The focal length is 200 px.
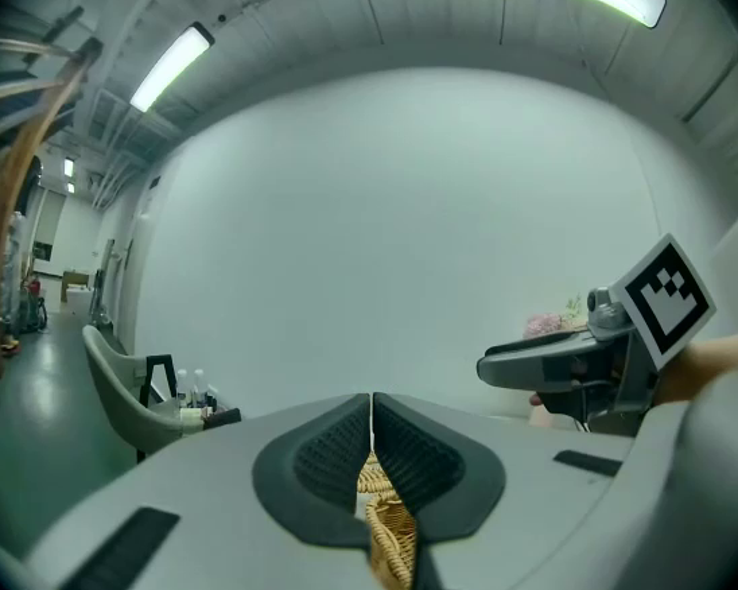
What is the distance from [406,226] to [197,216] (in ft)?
4.199

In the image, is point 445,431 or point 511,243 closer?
point 445,431

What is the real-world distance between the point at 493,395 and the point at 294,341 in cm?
67.3

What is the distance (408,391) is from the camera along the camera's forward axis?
57.4 cm

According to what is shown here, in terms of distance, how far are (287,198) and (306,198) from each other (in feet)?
0.334

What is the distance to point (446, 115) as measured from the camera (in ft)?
2.111

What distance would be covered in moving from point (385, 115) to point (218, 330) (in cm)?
123.2

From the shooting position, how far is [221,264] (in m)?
0.872

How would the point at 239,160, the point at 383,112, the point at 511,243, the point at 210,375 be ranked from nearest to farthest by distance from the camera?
1. the point at 511,243
2. the point at 383,112
3. the point at 210,375
4. the point at 239,160

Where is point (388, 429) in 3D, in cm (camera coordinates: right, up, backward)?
(0.9, -6.6, -8.9)

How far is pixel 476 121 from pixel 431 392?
1004mm

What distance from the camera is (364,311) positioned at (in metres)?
0.643

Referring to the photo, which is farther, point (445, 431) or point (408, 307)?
point (408, 307)

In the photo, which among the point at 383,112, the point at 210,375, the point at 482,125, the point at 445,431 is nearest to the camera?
the point at 445,431

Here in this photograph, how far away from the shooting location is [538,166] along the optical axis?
1.739 ft

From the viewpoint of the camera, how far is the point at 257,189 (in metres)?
0.863

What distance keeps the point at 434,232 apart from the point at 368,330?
373 mm

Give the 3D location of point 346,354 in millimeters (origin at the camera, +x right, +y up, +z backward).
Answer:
(-72, -194, -643)

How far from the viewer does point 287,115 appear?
2.951ft

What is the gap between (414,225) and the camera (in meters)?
0.630

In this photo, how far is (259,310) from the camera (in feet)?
2.516

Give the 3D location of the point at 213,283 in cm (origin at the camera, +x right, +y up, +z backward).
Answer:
(-77.3, 5.8, -87.6)

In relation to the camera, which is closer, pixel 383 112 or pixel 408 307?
pixel 408 307
